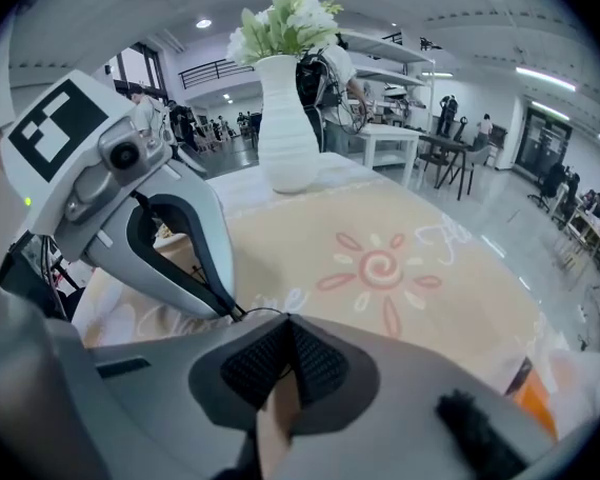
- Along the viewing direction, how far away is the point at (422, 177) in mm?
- 2105 mm
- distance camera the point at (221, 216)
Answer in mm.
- 107 mm
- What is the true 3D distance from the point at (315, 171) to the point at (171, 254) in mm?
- 254 mm
